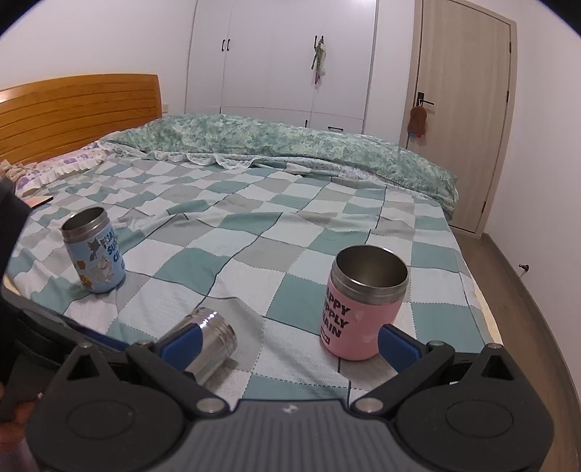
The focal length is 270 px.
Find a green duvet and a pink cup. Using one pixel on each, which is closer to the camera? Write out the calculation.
Green duvet: at (291, 142), depth ≈ 101.7 cm
Pink cup: at (360, 309), depth ≈ 24.2 cm
Comparison: 24.2 < 101.7
Answer: pink cup
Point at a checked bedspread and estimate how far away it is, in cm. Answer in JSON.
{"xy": [276, 232], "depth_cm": 54.9}
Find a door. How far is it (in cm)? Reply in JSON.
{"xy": [465, 109], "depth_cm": 151.3}
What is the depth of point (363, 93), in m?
1.733
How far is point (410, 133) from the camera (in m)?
1.771
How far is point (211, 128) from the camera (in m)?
1.194
